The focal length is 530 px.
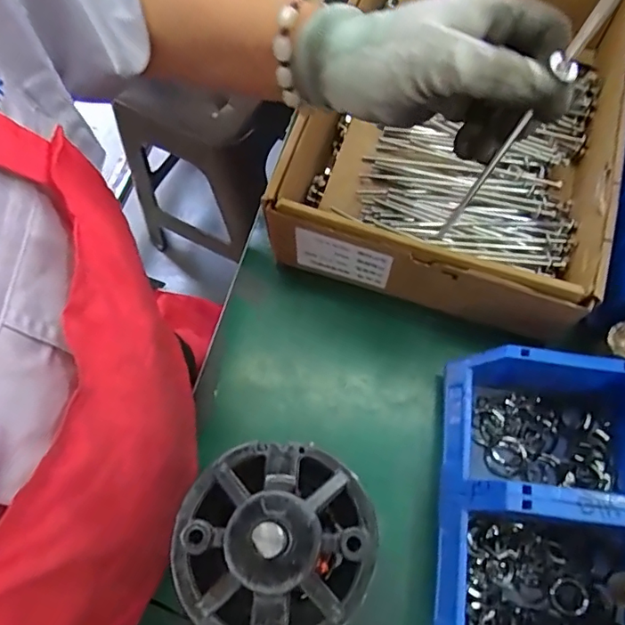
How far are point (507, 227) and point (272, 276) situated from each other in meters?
0.213

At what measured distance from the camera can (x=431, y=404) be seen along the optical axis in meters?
0.453

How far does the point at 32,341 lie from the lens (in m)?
0.225

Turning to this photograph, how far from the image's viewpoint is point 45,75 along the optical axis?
259 millimetres

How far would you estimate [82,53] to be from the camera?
29.2 centimetres

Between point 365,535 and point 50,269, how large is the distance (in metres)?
0.174

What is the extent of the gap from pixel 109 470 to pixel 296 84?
0.240 metres

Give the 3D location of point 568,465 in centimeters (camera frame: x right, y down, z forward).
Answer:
(20.7, 12.3, 40.9)

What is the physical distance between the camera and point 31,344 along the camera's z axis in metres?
0.225

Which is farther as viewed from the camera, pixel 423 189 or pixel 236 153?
pixel 236 153

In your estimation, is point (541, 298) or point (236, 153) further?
point (236, 153)

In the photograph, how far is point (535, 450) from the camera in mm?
418

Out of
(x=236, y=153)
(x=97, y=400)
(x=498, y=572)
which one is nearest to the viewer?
(x=97, y=400)

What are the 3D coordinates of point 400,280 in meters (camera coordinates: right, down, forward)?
(0.075, -0.026, 0.441)

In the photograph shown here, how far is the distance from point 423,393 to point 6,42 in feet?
1.207

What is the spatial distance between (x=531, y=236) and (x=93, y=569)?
399 millimetres

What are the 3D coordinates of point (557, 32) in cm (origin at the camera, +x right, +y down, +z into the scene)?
(12.4, -14.0, 26.4)

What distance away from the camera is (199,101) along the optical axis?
37.24 inches

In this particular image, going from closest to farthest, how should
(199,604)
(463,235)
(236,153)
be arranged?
(199,604) < (463,235) < (236,153)

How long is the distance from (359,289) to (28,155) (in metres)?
0.295

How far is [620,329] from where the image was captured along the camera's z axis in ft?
1.297

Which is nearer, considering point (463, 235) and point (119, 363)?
point (119, 363)

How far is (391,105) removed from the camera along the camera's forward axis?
0.923 ft
